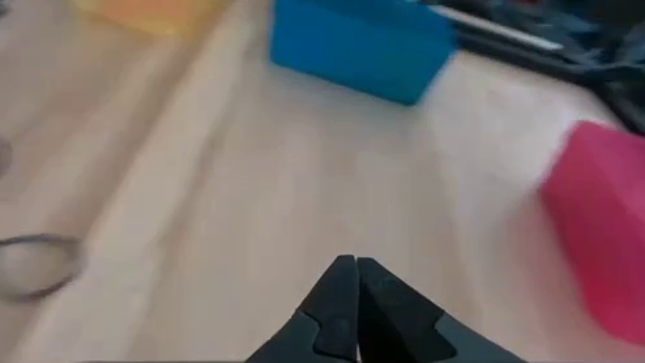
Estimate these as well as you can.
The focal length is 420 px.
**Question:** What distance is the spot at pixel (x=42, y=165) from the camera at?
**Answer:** 10.0 inches

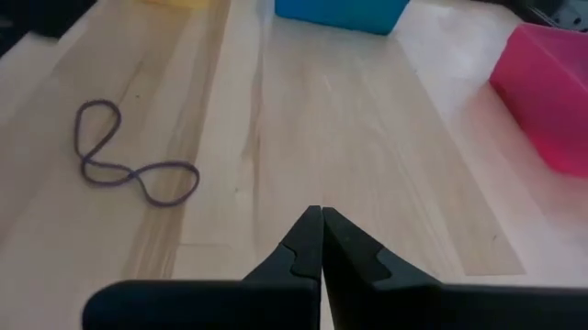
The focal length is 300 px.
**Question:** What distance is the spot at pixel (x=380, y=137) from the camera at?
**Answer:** 10.8 inches

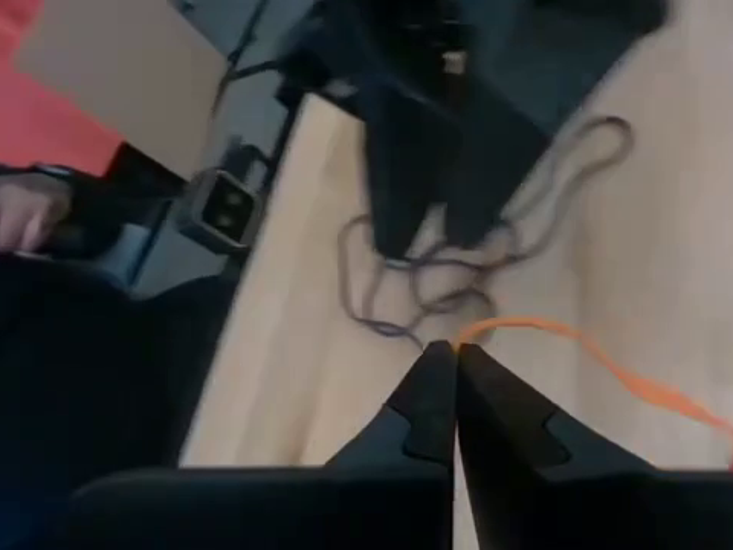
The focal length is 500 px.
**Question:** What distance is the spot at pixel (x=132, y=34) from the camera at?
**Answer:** 84.9 inches

